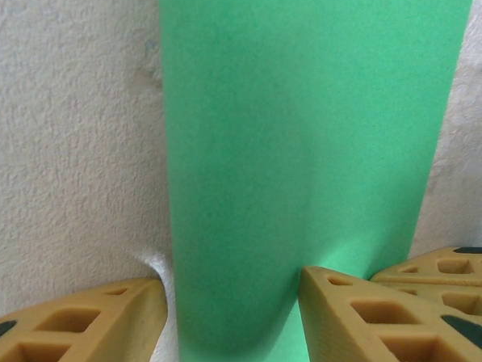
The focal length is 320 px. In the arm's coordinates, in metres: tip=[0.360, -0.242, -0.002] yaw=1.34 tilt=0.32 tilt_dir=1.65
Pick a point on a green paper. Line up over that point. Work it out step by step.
Green paper: pixel (308, 82)
Going straight down, the gripper lands at: (223, 281)
Offset right in the picture: about 0.015 m
Offset up in the picture: about 0.059 m
Picture right, in the arm's axes = (cos(yaw), sin(yaw)) = (cos(1.34), sin(1.34)) = (0.229, 0.973)
Picture up, in the arm's axes = (-sin(yaw), cos(yaw)) = (-0.973, 0.229)
Move = offset right * picture right + offset up * picture up = 0.015 * (0.229, 0.973) + 0.059 * (-0.973, 0.229) = (-0.054, 0.028) m
Target = tip + move = (0.360, -0.242) + (-0.054, 0.028) = (0.306, -0.214) m
Distance to move = sqrt((-0.054)^2 + 0.028^2) = 0.061 m
Lined up before moving (within 0.02 m)? 0.061 >= 0.02, so no
